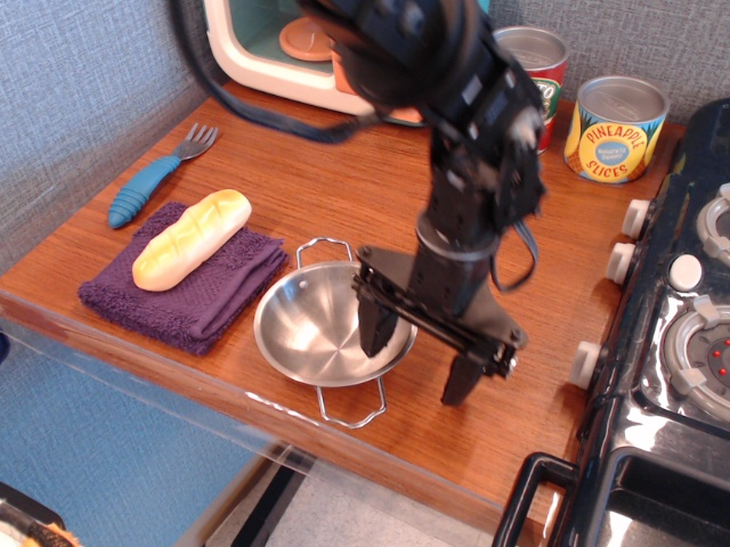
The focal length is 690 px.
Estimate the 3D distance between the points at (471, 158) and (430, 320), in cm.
9.8
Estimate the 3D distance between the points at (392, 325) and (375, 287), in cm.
4.2
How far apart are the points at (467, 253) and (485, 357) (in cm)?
6.5
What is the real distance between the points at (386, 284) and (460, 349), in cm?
5.3
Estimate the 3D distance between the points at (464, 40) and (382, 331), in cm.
22.3
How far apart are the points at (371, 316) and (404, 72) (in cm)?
20.2
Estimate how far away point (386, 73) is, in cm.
21.6
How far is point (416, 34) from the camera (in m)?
0.197
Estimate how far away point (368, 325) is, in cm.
39.2
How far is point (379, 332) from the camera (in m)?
0.398
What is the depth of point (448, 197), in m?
0.314
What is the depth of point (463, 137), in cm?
25.0
